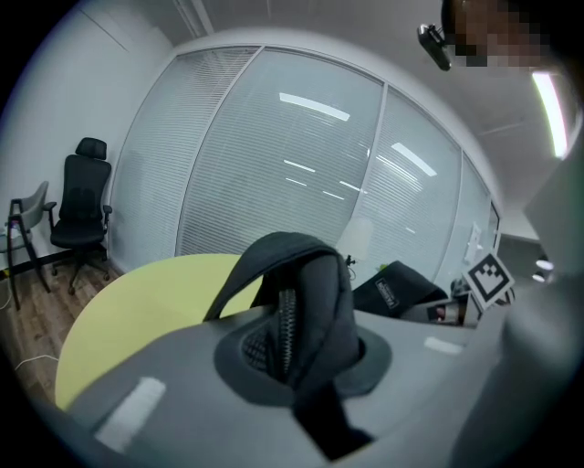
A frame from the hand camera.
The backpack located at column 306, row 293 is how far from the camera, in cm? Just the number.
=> 7.4
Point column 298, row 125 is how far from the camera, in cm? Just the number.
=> 75.1
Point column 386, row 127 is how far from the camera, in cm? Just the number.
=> 76.8
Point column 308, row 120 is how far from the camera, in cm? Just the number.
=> 74.8
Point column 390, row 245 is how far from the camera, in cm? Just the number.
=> 87.9
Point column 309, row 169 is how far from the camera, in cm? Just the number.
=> 79.1
